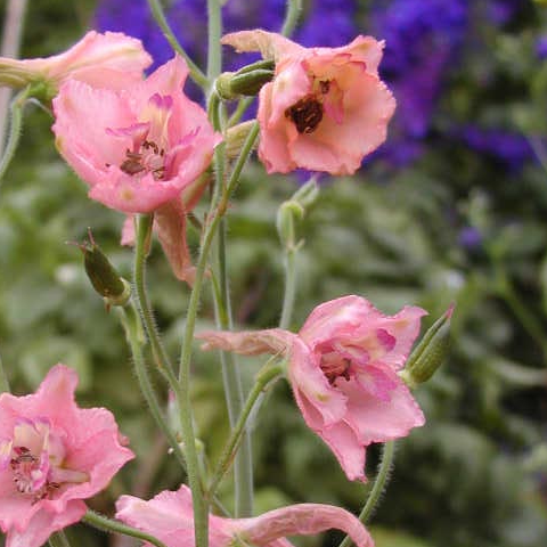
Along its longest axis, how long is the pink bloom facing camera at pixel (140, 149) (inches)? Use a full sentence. In the real world, the longest dimension of the pink bloom facing camera at pixel (140, 149) is about 1.6 inches.
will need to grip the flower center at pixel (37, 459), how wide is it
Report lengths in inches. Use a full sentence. A gripper closing on the flower center at pixel (37, 459) needs an opening of about 0.5 inches.
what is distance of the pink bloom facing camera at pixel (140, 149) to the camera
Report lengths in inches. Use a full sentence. The pink bloom facing camera at pixel (140, 149) sits 10.9 inches from the camera.
